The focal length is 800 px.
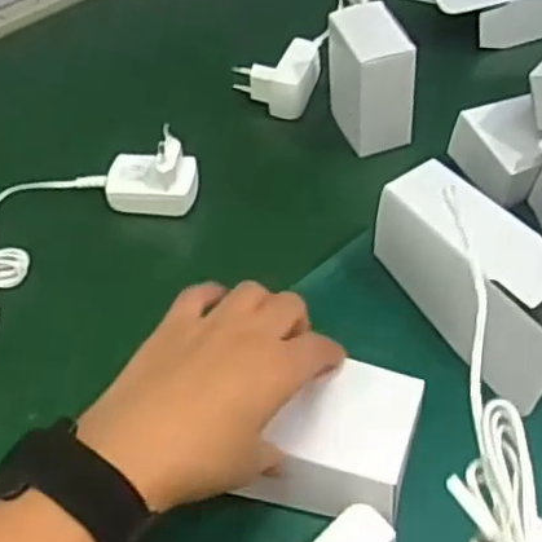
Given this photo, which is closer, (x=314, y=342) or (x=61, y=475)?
(x=61, y=475)

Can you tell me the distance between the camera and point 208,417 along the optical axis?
0.324 meters

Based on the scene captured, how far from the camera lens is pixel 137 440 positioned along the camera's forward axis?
0.988 feet

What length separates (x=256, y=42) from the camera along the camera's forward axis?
82.4cm

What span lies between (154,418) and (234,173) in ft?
1.773

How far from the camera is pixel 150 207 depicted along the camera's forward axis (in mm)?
553

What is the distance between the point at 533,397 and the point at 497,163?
16.5 centimetres

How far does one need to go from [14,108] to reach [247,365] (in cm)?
55.6

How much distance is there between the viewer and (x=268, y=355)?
35.9cm

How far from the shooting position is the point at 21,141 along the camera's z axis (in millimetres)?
808

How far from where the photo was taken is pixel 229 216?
32.53 inches

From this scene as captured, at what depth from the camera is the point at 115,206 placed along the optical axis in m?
0.561

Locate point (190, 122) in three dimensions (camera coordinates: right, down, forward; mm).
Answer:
(-85, -158, 842)

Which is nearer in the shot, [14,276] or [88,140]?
[14,276]

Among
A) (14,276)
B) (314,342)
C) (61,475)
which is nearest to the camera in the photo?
(61,475)

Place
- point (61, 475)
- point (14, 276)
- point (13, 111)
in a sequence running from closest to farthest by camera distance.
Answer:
1. point (61, 475)
2. point (14, 276)
3. point (13, 111)

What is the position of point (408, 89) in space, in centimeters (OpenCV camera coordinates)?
(9.7, -12.7, 55.3)

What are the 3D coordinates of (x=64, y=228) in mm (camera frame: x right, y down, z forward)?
(-141, -30, 551)

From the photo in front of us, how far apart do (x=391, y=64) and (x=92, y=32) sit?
39.9cm

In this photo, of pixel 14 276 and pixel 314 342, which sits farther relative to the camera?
pixel 14 276

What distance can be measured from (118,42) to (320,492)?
1.892 ft

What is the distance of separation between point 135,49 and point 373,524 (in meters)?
0.592

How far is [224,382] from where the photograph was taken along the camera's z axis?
0.336 m
